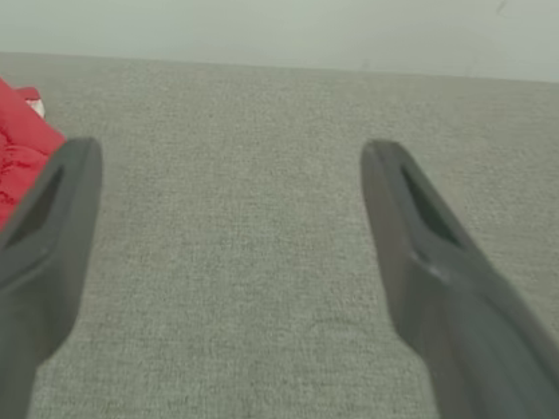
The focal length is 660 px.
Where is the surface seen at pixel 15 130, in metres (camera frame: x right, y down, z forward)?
(-0.115, -0.033, 0.273)

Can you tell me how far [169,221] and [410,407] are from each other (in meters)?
0.122

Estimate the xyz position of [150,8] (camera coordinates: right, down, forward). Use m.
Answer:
(-0.122, -0.187, 0.590)

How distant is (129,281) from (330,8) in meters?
0.416

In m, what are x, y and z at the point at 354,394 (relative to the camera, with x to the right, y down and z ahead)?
(0.023, 0.060, 0.237)

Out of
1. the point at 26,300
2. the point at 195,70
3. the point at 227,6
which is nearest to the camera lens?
the point at 26,300

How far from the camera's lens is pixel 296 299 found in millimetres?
266

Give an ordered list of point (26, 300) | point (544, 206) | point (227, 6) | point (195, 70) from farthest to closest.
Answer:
1. point (227, 6)
2. point (195, 70)
3. point (544, 206)
4. point (26, 300)

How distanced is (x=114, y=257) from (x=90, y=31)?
0.393 meters

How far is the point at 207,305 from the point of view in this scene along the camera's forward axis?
258 millimetres

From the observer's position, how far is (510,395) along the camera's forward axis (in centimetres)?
7.4

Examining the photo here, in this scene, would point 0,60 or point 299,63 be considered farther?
point 299,63

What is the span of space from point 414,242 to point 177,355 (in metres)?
0.167

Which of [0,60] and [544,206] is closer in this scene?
[544,206]

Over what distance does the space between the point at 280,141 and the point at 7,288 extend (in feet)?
0.925

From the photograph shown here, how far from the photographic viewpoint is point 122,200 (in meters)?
0.302

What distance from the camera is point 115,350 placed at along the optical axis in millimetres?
240

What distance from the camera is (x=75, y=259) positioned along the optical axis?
0.090m

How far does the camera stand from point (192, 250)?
0.280 metres

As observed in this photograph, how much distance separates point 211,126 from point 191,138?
0.67 inches

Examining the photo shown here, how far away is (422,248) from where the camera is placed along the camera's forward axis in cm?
8.9

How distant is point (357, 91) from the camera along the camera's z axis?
41.9cm

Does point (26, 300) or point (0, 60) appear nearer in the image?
point (26, 300)
